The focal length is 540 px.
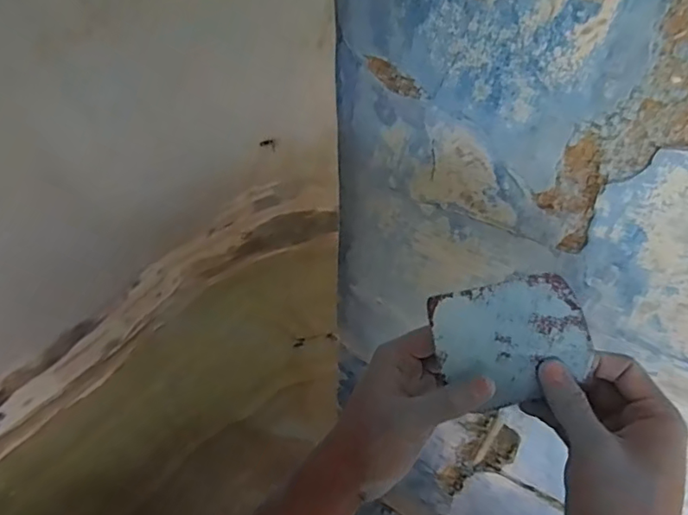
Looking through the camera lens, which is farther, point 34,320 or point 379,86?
point 379,86

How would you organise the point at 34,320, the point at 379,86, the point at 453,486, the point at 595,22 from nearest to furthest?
the point at 595,22, the point at 34,320, the point at 379,86, the point at 453,486

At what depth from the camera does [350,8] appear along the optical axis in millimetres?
478

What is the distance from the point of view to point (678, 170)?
15.58 inches

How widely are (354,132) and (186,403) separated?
17.40 inches

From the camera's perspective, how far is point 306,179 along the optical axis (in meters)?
0.593

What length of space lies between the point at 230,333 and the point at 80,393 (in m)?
0.204

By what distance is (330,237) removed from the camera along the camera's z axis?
675 millimetres

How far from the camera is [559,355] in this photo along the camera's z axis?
35.1 centimetres

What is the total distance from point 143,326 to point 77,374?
3.06 inches

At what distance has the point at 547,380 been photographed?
348 mm

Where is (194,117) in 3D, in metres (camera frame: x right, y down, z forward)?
(-0.127, -0.118, 0.457)

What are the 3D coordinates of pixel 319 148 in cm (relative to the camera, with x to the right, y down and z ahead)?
(-2.6, -11.4, 56.3)

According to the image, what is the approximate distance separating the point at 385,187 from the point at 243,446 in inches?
21.78

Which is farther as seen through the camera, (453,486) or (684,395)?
(453,486)

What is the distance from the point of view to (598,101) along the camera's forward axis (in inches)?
15.67

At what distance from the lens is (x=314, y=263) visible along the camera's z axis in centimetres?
70.8

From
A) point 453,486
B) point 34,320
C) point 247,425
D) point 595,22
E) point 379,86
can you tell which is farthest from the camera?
point 453,486

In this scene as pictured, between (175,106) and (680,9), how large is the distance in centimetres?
36.0

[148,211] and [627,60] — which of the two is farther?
[148,211]

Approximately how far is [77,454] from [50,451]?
0.047 meters

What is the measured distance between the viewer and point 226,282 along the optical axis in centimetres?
64.9

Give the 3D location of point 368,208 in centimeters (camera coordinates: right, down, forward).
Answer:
(3.0, -5.9, 65.1)
